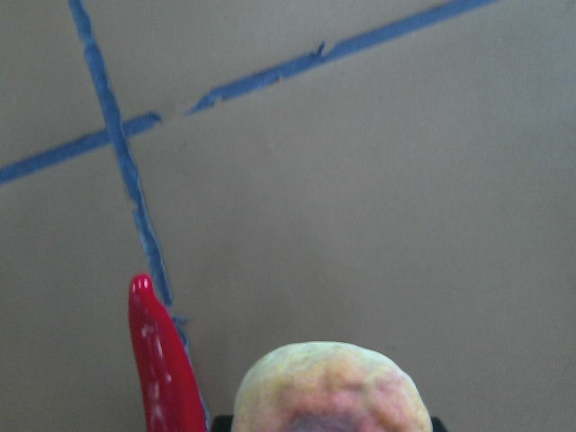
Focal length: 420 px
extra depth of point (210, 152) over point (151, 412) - 4.4 centimeters.
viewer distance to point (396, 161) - 24.1 centimeters.
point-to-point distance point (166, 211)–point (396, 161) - 13.7 centimeters.
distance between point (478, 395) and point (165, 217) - 19.8 centimeters.
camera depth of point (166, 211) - 24.2 centimeters.
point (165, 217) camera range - 24.1 centimeters.
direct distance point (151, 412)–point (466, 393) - 16.2 centimeters.
